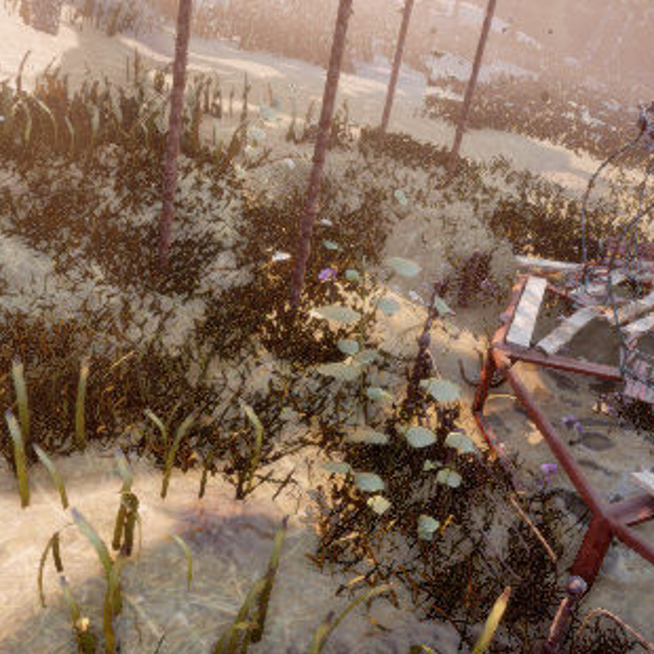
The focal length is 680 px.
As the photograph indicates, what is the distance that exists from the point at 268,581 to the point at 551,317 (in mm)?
8671

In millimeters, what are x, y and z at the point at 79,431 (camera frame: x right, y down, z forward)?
(-2354, 1003, 7334)

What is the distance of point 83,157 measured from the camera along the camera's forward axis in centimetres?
1183

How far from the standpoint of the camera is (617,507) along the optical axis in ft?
20.5

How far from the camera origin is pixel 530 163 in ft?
68.1

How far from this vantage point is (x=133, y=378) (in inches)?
328

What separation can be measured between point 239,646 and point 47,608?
4.92 feet

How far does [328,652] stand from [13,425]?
3299 millimetres

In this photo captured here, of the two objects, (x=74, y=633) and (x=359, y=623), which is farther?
(x=359, y=623)

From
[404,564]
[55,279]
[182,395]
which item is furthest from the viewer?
[55,279]

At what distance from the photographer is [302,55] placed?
30954 millimetres

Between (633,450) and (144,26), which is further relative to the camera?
(144,26)

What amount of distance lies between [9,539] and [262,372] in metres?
3.40

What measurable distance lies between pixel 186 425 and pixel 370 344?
3.82 m

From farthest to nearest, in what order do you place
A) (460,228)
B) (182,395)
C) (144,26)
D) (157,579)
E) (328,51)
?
1. (328,51)
2. (144,26)
3. (460,228)
4. (182,395)
5. (157,579)

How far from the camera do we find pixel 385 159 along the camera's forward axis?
1697cm

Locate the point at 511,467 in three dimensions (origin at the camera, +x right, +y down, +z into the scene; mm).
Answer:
(2237, 1680, 7942)

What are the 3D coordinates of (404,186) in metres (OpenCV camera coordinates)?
(1.83, -3.27, 15.42)

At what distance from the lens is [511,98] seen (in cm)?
3485

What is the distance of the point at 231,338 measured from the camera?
1013cm

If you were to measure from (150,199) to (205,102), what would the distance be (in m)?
7.67

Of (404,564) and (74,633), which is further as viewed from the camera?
(404,564)

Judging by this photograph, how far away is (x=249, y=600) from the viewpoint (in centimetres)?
508
